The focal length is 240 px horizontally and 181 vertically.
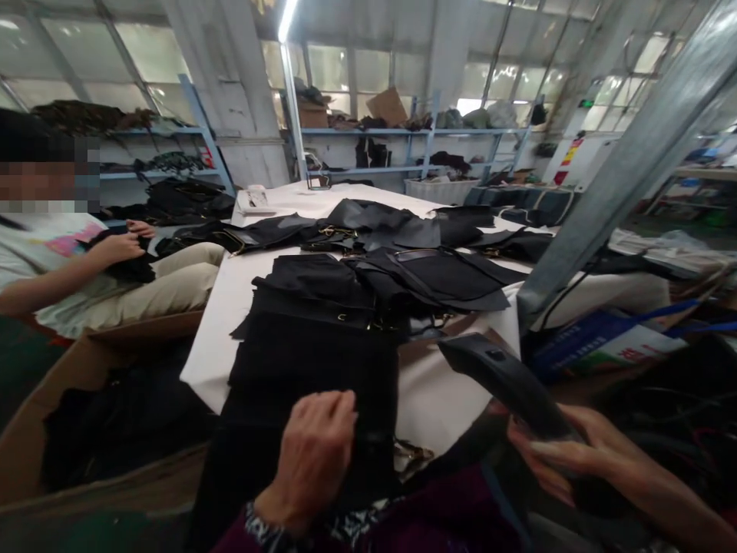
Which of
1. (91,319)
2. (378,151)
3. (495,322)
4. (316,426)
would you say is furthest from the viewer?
(378,151)

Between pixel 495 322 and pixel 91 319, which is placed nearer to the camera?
pixel 495 322

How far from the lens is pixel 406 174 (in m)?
4.23

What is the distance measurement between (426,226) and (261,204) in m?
1.07

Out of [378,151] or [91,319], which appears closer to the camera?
[91,319]

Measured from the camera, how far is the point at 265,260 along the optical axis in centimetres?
76.2

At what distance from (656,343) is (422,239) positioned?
2.625 feet

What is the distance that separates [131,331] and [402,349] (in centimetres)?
88.6

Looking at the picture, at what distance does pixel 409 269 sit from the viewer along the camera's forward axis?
0.58 m

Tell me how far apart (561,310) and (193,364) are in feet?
3.01

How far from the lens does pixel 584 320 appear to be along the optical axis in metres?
0.80

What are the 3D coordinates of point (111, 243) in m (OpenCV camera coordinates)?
(-0.718, -0.123, 0.647)

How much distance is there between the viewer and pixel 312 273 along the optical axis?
0.52m

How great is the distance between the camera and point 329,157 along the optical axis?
367.2 centimetres

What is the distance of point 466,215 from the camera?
1111 millimetres

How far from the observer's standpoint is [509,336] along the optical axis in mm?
448

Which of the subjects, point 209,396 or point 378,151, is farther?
point 378,151

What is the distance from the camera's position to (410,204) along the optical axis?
1458mm

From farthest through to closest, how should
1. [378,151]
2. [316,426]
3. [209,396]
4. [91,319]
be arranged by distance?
[378,151] > [91,319] > [209,396] > [316,426]

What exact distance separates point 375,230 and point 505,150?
16.847ft

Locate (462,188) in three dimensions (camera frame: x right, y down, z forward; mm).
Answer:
(1295, -1621, 3380)

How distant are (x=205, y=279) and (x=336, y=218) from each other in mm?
551

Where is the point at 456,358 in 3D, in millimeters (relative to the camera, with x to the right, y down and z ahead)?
(103, 128, 280)
